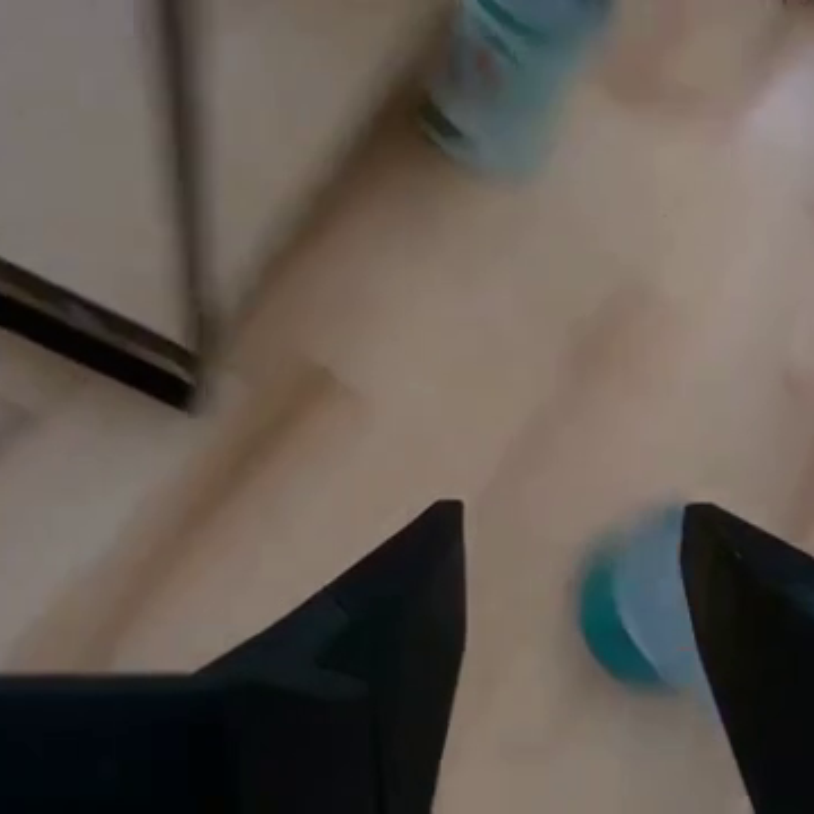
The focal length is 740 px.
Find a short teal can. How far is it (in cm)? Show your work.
Location: (521, 44)
Endpoints: (450, 48), (564, 93)
Apparent span = √((564 - 450)² + (93 - 48)²) = 123 px
True span ≈ 5.3 cm
Depth = focal length · true span / apparent span = 740 · 5.3 / 123 = 31.9 cm
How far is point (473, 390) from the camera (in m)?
0.31
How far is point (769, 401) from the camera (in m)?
0.36
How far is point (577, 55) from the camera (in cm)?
31.1
